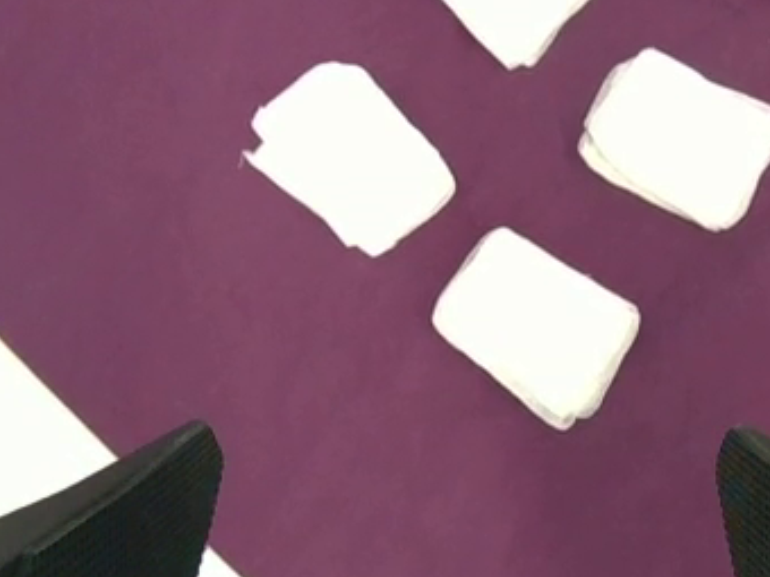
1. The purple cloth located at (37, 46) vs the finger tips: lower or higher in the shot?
higher
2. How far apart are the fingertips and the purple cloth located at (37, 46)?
12.9 inches
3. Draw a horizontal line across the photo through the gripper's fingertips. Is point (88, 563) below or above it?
below
